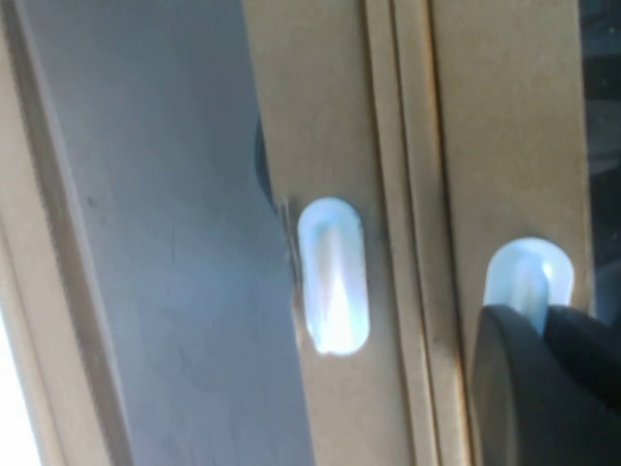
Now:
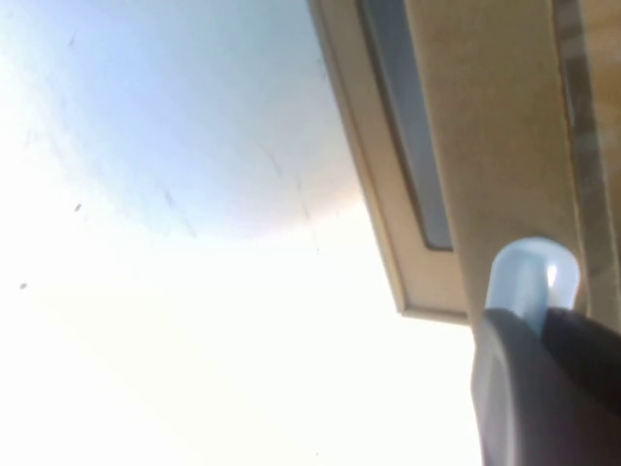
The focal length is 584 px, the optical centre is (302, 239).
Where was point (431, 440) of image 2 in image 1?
out of view
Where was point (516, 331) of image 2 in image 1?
on the gripper
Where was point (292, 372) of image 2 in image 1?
out of view
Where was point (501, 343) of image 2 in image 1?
on the gripper
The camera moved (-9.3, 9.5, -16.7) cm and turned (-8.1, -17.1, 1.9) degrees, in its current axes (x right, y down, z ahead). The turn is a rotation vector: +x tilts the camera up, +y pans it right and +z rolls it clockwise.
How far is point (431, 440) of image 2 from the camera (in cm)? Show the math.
Match in image 1: out of view, so can't triangulate
Depth ≈ 44.3 cm
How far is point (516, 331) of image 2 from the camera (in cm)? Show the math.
Match in image 1: it moves with the camera, so can't triangulate
Depth ≈ 9.5 cm
